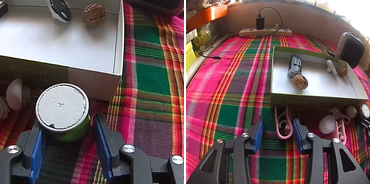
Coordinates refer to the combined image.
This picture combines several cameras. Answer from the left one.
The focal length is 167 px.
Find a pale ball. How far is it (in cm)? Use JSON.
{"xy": [14, 94], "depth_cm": 12.1}
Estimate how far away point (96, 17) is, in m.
0.186
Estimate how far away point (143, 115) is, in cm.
12.9
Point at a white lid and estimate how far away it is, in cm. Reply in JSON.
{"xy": [61, 108], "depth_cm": 10.3}
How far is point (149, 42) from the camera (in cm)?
18.7
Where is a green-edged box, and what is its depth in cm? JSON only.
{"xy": [21, 67], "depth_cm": 12.9}
